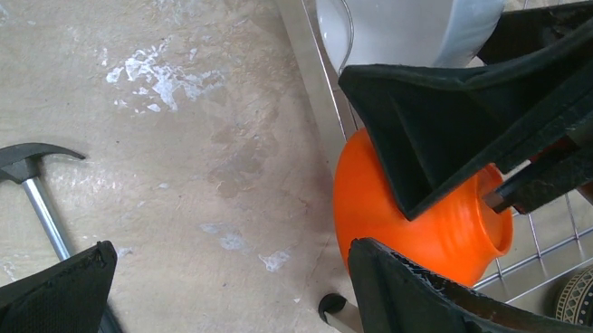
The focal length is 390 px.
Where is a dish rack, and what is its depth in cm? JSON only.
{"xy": [566, 238], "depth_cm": 35.7}
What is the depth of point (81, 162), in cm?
24.9
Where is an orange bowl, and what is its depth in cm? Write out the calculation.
Position in the image: (457, 236)
Edges: (334, 192), (512, 225)
Span in pixels = √((512 - 334)² + (225 - 192)²) = 181 px
Real span ≈ 8.6 cm
Distance = focal length × real span / span in pixels = 390 × 8.6 / 181 = 18.5 cm
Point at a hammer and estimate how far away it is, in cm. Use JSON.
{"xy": [14, 166], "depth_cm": 22.5}
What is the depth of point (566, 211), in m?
0.36
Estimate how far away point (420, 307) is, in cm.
9.6
